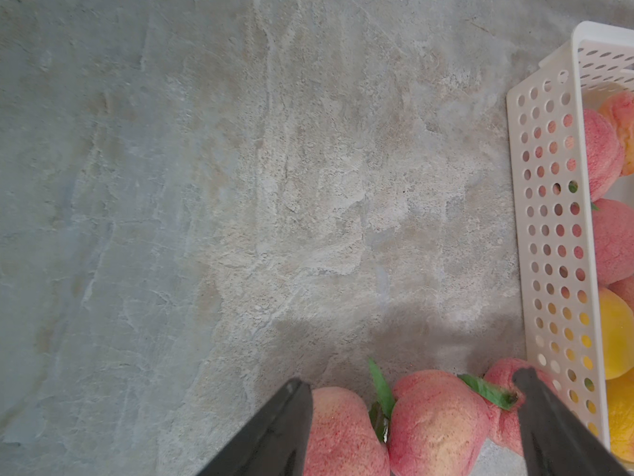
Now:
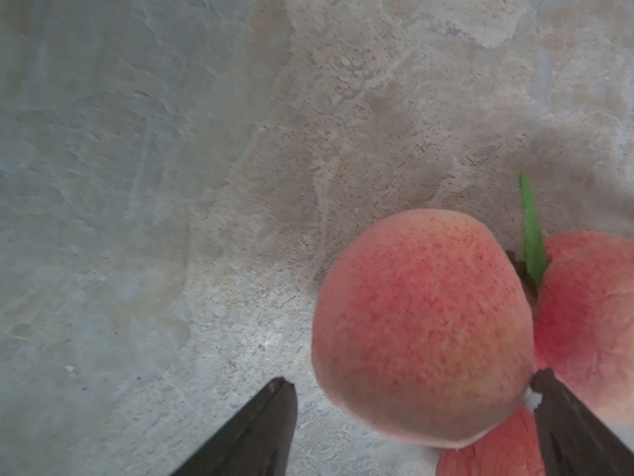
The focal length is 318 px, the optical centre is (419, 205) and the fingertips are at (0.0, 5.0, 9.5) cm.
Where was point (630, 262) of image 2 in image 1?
[426, 400]
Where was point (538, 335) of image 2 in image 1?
[390, 455]
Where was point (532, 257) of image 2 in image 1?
[385, 402]
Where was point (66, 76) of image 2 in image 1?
[73, 368]
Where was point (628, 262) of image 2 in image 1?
[425, 400]
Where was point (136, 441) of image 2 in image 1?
out of view
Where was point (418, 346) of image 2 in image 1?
out of view
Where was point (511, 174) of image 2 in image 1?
[374, 340]
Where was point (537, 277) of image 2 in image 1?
[388, 414]
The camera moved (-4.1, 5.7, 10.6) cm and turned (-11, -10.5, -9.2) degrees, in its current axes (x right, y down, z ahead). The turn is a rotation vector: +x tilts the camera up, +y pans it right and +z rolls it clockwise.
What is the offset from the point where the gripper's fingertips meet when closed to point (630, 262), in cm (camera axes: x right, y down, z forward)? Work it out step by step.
Same point in image 1: (426, 400)
Lens distortion: small
Corrected for the turn = (426, 400) rotated by (11, 10.5, 9.2) degrees = (457, 329)
Parallax in x = 457 − 630 = -173 px
Pixels from centre = 457 − 419 = 38 px
Depth = (focal length × move right − pixels from centre × move ahead) / parallax = (318 × (-4.1) − 38 × 10.6) / (-173) = (-1303.8 − 402.8) / (-173) = -1706.6 / (-173) = 9.9 cm
Right of the camera ≈ 6.6 cm
Down from the camera ≈ 1.6 cm
Offset = (right, down, depth) − fingertips = (6.6, 1.6, 9.9) − (0.0, 5.0, 9.5) = (6.6, -3.4, 0.4) cm
If I closed now, would that point be between the fingertips? no
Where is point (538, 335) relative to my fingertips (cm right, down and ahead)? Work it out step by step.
Same point in image 1: (390, 455)
Lens distortion: small
Corrected for the turn = (390, 455) rotated by (11, 10.5, 9.2) degrees = (418, 364)
Parallax in x = 418 − 538 = -120 px
Pixels from centre = 418 − 419 = -1 px
Depth = (focal length × move right − pixels from centre × move ahead) / parallax = (318 × (-4.1) − (-1) × 10.6) / (-120) = (-1303.8 − (-10.6)) / (-120) = -1293.2 / (-120) = 10.8 cm
Right of the camera ≈ 4.1 cm
Down from the camera ≈ 4.1 cm
Offset = (right, down, depth) − fingertips = (4.1, 4.1, 10.8) − (0.0, 5.0, 9.5) = (4.1, -0.9, 1.3) cm
If I closed now, would that point be between the fingertips? no
